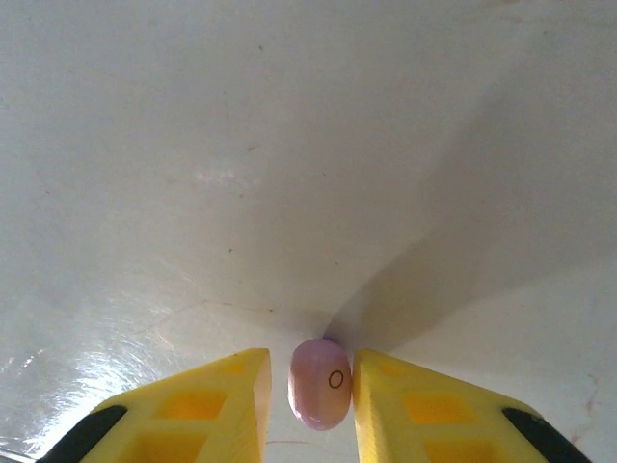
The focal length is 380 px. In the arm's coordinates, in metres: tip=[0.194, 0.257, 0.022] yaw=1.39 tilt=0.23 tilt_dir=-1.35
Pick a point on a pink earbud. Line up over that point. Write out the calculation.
Pink earbud: pixel (321, 384)
Where the gripper would land: (312, 367)
Offset right in the picture ≈ 0.003 m
Offset up in the picture ≈ -0.001 m
Picture right, in the arm's axes = (cos(yaw), sin(yaw)) = (cos(1.39), sin(1.39)) = (0.180, 0.984)
Picture up, in the arm's axes = (-sin(yaw), cos(yaw)) = (-0.984, 0.180)
Move = offset right · picture right + offset up · picture up = 0.003 · (0.180, 0.984) + (-0.001) · (-0.984, 0.180) = (0.002, 0.003) m
New position = tip + move = (0.194, 0.257) + (0.002, 0.003) = (0.196, 0.260) m
Length of the move = √(0.002² + 0.003²) = 0.004 m
Already lined up (within 0.02 m)? 0.004 < 0.02, so yes
